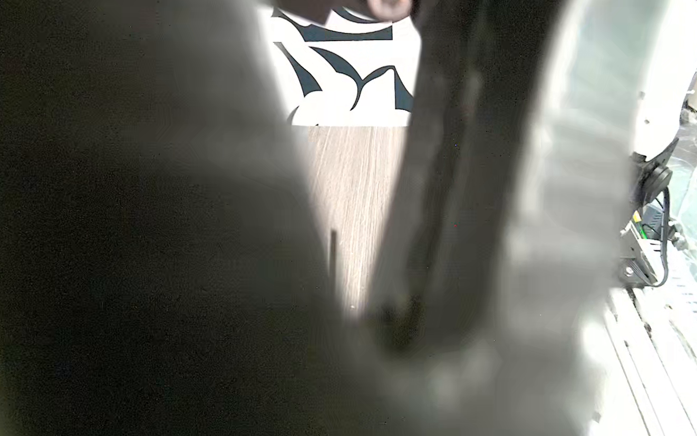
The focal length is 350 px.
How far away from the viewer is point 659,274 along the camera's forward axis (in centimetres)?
39.0

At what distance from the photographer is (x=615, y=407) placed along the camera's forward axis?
31.2 centimetres

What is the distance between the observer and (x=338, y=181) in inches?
23.10

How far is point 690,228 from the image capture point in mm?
431

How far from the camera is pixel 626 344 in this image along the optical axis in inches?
13.65

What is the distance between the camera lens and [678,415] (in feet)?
0.970

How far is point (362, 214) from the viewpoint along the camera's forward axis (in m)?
0.530

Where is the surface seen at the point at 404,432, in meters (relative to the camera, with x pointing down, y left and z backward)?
(0.015, -0.004, -0.026)

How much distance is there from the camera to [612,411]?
310 mm

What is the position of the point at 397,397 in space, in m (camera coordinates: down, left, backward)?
(0.012, -0.004, -0.026)

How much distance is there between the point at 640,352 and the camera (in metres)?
0.339
